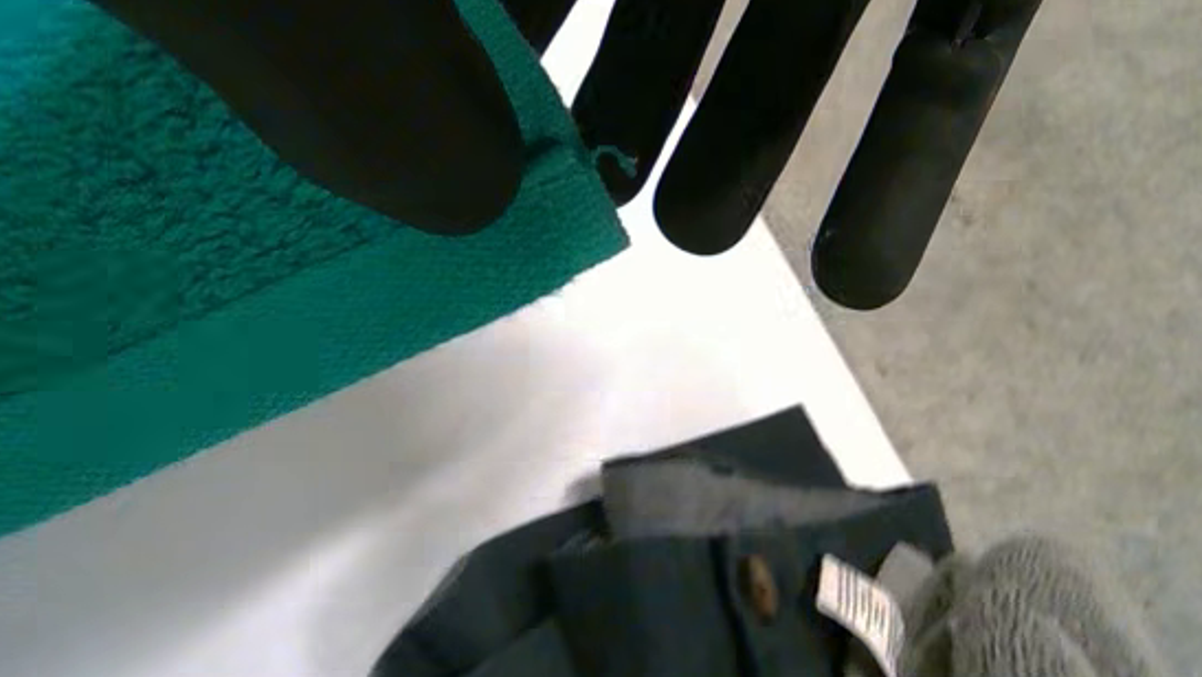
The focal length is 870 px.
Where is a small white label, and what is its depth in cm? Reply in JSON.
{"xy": [851, 598], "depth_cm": 25.5}
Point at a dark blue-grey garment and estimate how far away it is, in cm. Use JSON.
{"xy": [587, 669], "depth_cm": 21.4}
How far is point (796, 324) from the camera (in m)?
0.537
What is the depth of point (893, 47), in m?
0.529
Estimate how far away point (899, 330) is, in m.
0.572
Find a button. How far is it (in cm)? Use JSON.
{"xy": [759, 581], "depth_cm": 23.0}
